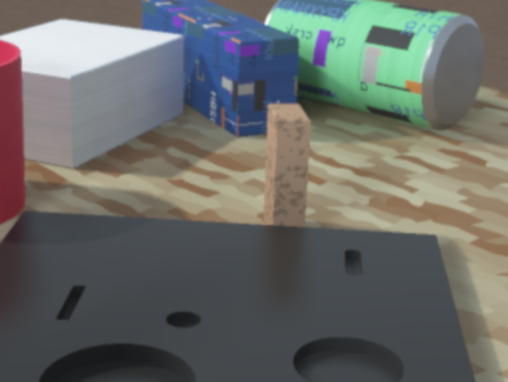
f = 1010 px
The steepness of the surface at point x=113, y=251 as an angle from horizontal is 0°.
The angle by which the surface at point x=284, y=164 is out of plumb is 0°.
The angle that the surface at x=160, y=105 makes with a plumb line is 0°.
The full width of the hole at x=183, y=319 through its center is 0.01 m.
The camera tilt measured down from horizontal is 21°.
